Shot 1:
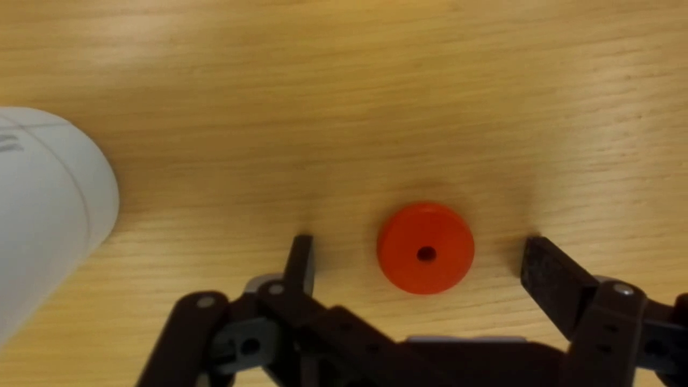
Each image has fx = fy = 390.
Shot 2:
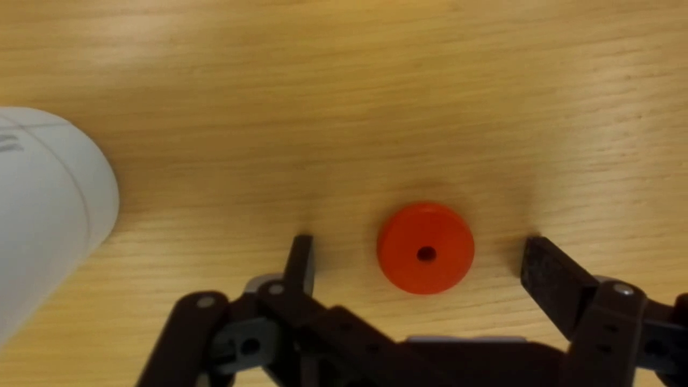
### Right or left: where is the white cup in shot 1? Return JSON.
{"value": "left"}

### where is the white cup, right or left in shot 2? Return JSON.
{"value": "left"}

